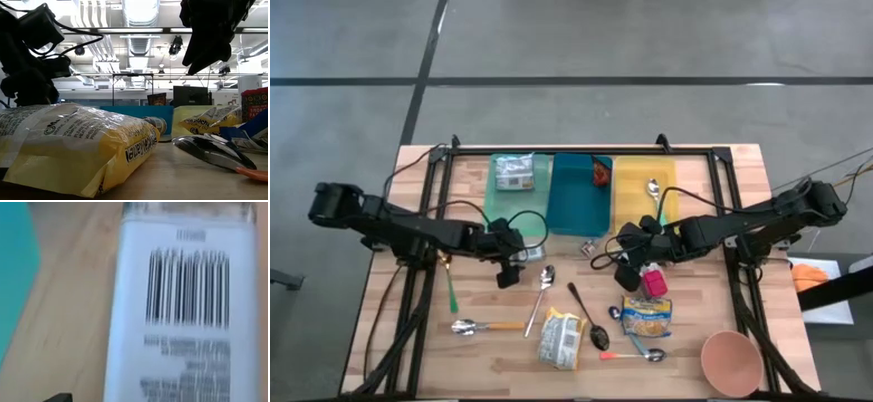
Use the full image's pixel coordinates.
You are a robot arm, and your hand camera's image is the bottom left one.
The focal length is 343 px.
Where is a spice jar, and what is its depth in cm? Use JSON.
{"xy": [180, 335], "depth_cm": 9.0}
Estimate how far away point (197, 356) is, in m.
0.089
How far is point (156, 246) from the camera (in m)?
0.097
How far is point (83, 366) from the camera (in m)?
0.132
